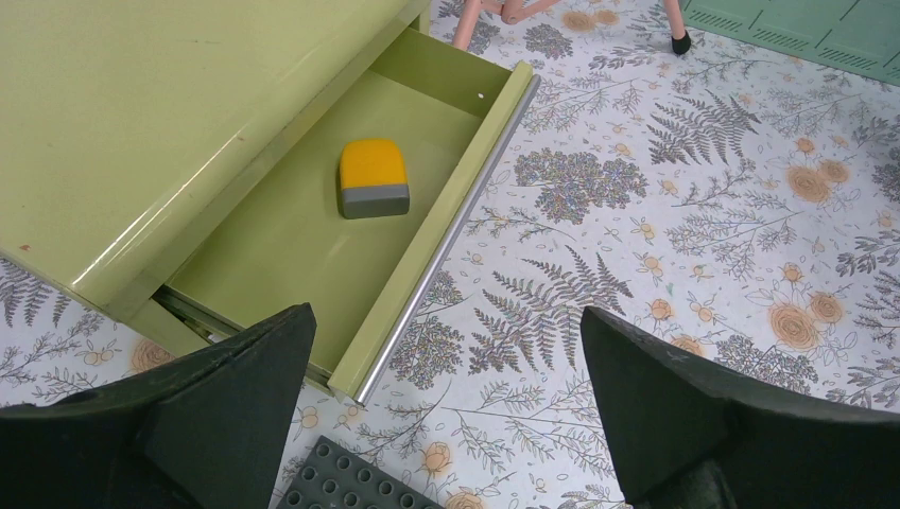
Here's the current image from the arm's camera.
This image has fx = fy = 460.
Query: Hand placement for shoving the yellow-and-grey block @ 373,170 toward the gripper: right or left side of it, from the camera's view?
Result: left
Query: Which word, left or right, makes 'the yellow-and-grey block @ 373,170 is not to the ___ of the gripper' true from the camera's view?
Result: right
